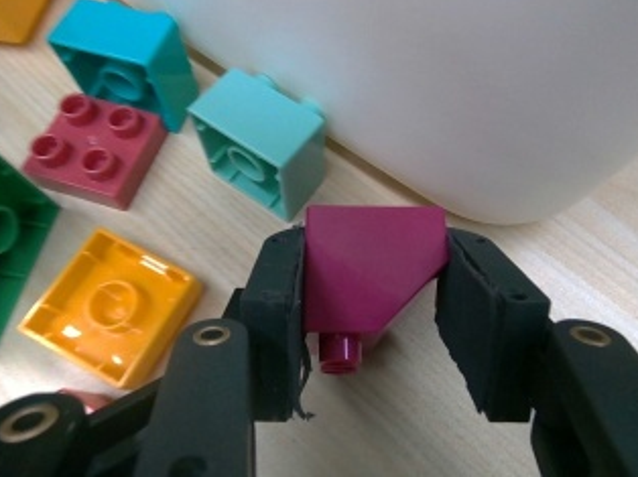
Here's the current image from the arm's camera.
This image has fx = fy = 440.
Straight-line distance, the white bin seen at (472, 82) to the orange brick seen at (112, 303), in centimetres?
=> Around 10.3 cm.
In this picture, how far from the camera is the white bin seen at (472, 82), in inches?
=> Close to 3.3 in.
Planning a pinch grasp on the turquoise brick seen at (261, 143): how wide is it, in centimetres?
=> I'd put it at 4.2 cm.
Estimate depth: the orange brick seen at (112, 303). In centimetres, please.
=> That's 11.7 cm.
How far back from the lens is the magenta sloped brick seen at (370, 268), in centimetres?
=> Around 8.4 cm.
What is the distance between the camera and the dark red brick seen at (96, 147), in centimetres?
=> Close to 13.0 cm.
